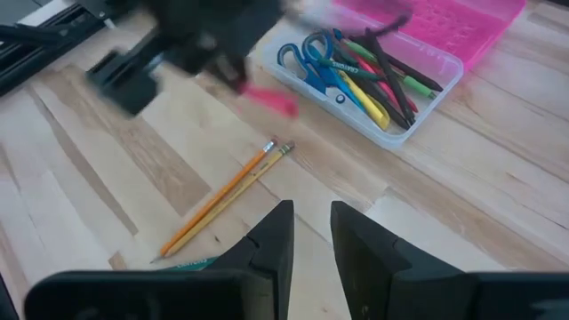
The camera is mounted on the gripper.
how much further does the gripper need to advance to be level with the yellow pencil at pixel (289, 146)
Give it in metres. 0.236 m
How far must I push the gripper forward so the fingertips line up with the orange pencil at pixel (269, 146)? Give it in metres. 0.238 m
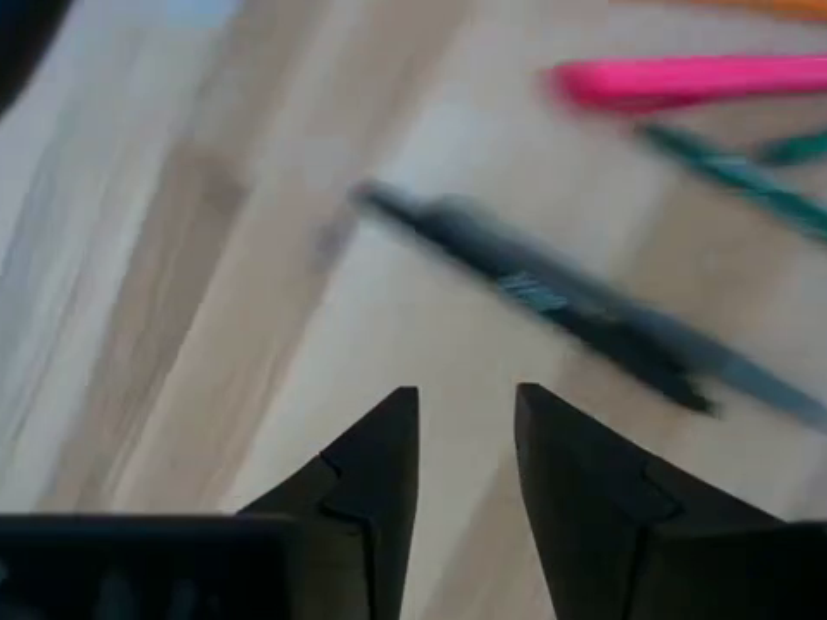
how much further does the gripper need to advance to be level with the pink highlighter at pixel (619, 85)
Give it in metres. 0.095 m
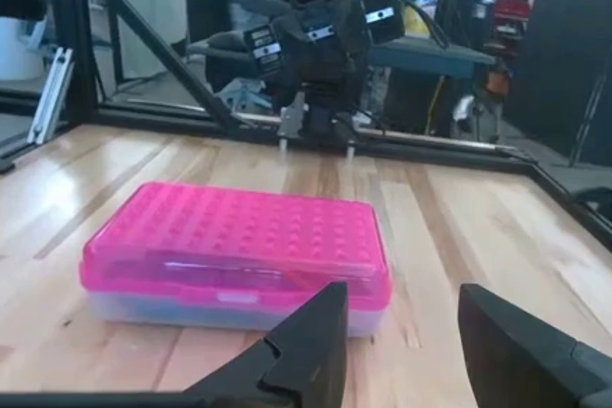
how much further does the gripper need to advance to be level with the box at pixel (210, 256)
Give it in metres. 0.178 m
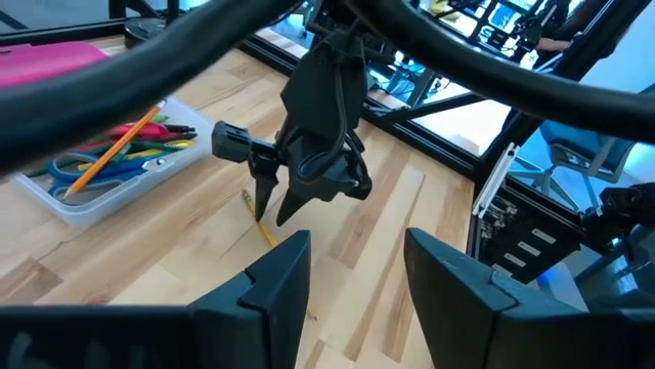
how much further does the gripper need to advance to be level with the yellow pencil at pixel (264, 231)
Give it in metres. 0.268 m
